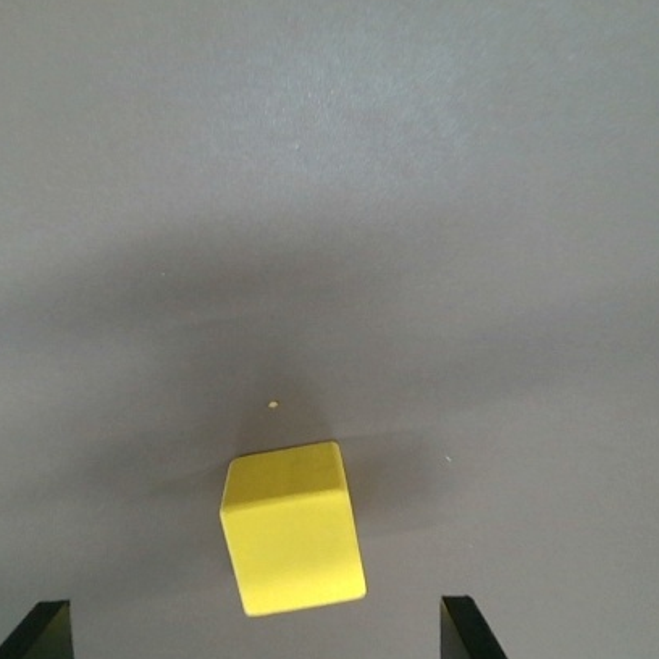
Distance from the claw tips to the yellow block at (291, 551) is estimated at 7.3 cm.
